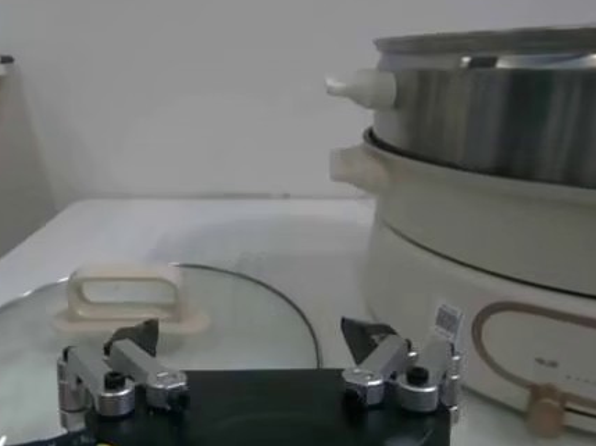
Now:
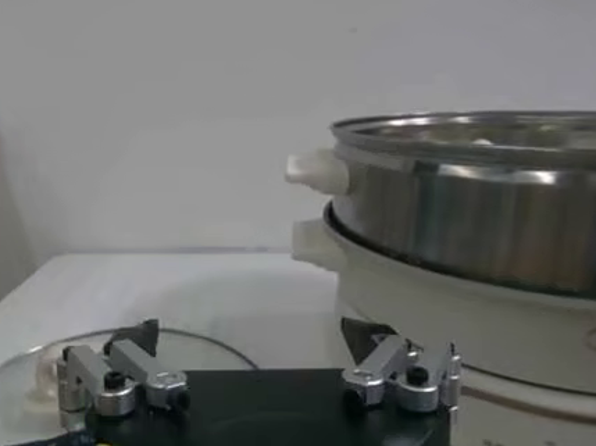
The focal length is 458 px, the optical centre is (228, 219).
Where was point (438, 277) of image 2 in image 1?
[494, 181]
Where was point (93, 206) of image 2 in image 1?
[117, 149]
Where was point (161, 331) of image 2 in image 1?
[188, 265]
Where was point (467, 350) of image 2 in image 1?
[520, 262]
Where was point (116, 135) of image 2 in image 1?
[139, 75]
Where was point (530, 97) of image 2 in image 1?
hidden
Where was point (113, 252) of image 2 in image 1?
[136, 196]
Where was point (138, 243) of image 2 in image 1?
[161, 188]
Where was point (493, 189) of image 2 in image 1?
[562, 78]
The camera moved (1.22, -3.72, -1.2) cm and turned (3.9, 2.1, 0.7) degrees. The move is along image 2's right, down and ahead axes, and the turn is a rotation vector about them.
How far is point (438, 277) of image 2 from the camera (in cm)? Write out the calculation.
Same point in image 1: (494, 181)
Lens distortion: small
Corrected for the turn = (494, 181) rotated by (-3.9, -2.1, -0.7) degrees = (471, 210)
Disparity in y = 210 - 277 = -67 px
Pixels from centre = 210 - 219 = -9 px
Depth = (focal length * move down - pixels from centre * move ahead) / disparity = (458 * (-3.72) - (-9) * (-1.2)) / (-67) = (-1703.76 - 10.8) / (-67) = -1714.56 / (-67) = 25.6 cm
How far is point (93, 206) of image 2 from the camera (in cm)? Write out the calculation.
Same point in image 1: (117, 149)
Lens distortion: small
Corrected for the turn = (117, 149) rotated by (-3.9, -2.1, -0.7) degrees = (99, 182)
Disparity in y = 182 - 206 = -24 px
Pixels from centre = 182 - 219 = -37 px
Depth = (focal length * move down - pixels from centre * move ahead) / disparity = (458 * (-3.72) - (-37) * (-1.2)) / (-24) = (-1703.76 - 44.4) / (-24) = -1748.16 / (-24) = 72.8 cm
